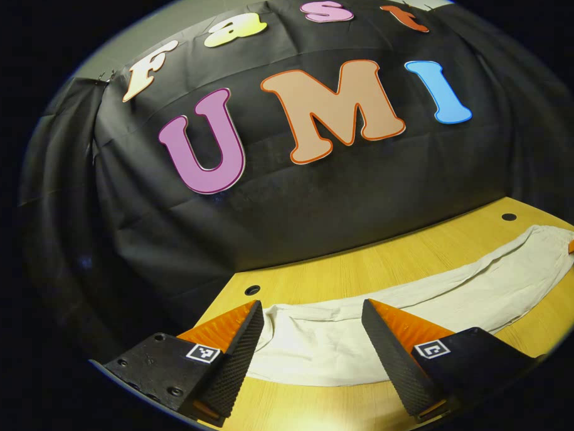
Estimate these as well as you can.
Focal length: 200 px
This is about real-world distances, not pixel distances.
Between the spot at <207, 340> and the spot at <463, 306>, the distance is 37.3 cm.
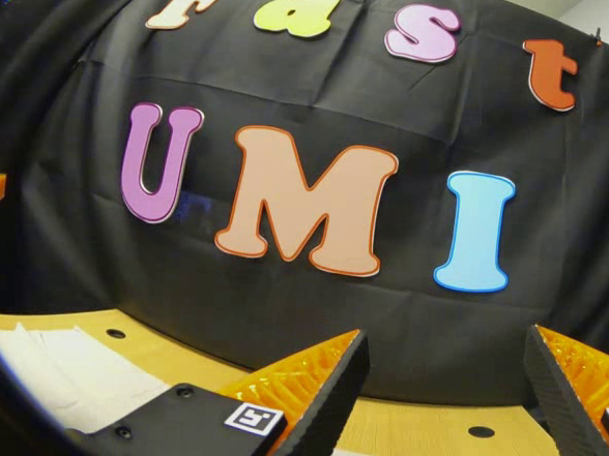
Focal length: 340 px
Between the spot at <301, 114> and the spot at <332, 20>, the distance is 33.6 cm.
